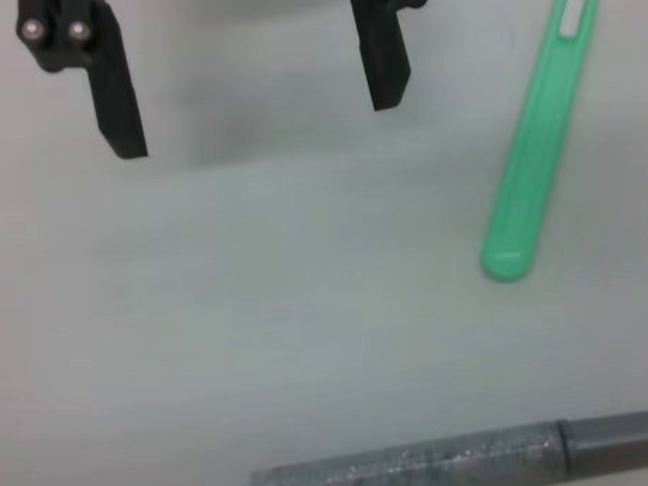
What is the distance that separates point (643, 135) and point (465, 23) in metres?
0.08

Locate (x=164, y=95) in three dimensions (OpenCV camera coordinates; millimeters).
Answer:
(-57, -53, 315)

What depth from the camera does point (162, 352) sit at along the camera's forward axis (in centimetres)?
25.7

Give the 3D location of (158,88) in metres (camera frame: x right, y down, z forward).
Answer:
(-0.060, -0.056, 0.317)

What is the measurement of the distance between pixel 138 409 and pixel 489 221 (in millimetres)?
120

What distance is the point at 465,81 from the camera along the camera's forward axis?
0.987 feet

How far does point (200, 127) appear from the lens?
0.30m

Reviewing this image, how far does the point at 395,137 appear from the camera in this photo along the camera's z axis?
0.29 m

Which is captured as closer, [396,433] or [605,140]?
[396,433]

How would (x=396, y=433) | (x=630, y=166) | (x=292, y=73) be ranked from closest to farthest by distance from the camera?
(x=396, y=433) → (x=630, y=166) → (x=292, y=73)

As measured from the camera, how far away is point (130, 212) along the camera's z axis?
0.943ft

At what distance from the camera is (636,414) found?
0.705 ft

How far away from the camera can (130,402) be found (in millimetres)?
249

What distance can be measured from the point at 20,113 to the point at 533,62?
0.18 meters

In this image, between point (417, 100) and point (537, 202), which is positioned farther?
point (417, 100)

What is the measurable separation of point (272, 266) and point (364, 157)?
0.05 m

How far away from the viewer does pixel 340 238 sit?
0.27 metres

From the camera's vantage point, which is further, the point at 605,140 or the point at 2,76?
the point at 2,76

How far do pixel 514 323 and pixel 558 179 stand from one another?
5.5 cm

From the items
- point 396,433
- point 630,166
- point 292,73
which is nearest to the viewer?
point 396,433

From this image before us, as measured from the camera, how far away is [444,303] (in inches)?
9.96

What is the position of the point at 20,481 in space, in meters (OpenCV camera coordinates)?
(-0.083, 0.066, 0.240)

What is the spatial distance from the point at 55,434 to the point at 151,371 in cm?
3.1
